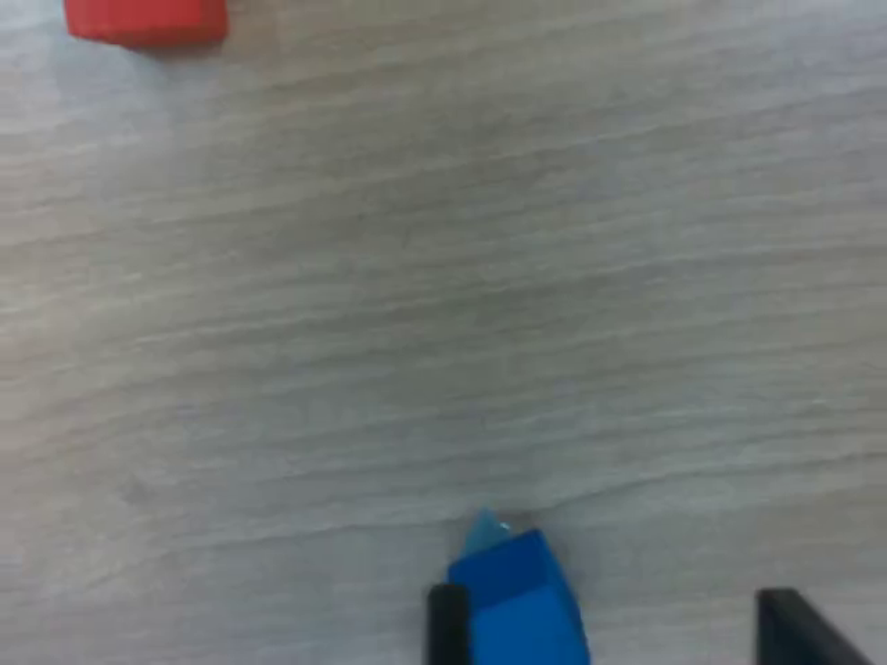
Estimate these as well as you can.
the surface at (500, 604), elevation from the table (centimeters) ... 3
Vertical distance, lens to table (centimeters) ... 19
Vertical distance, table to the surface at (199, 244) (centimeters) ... 0
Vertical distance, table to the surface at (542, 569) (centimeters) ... 2
